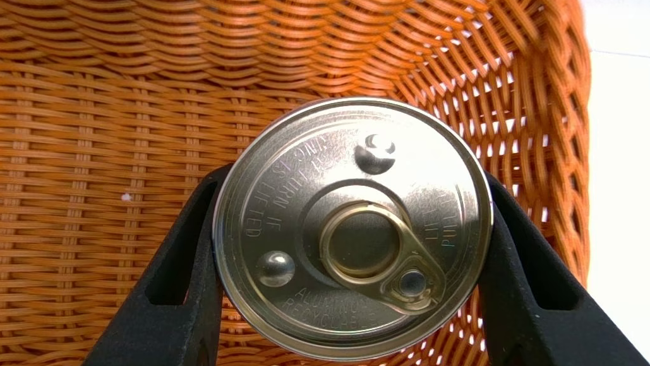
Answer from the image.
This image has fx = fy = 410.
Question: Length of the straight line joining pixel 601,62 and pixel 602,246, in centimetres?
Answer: ~12 cm

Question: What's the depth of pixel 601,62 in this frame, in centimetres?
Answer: ~26 cm

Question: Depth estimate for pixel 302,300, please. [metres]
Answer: ~0.10 m

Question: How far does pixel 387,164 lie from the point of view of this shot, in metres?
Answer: ~0.09 m

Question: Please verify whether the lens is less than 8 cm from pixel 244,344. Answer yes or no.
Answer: no

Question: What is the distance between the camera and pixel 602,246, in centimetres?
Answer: ~25 cm

